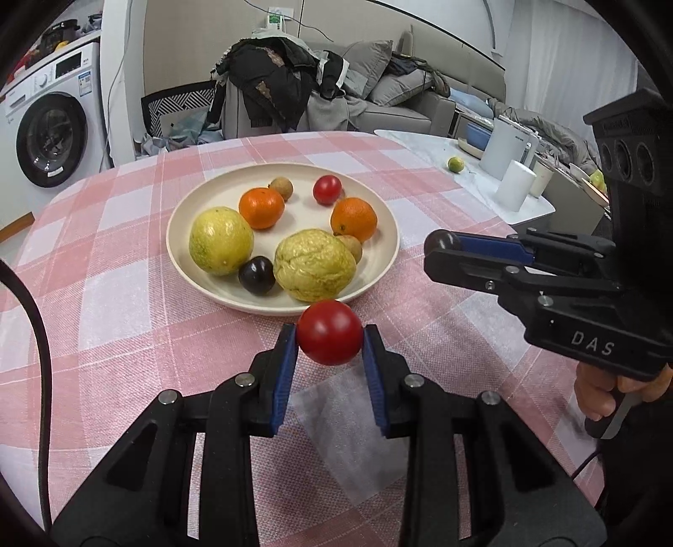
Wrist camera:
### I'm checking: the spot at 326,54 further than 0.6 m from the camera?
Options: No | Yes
Yes

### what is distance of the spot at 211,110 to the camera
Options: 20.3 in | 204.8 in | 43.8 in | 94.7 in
43.8 in

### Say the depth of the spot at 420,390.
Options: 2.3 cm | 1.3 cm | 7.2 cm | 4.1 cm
7.2 cm

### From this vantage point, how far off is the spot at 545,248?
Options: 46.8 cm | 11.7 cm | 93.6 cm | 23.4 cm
11.7 cm

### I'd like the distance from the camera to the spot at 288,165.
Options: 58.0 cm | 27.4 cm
27.4 cm

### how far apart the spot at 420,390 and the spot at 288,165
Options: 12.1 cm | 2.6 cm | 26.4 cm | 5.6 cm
26.4 cm

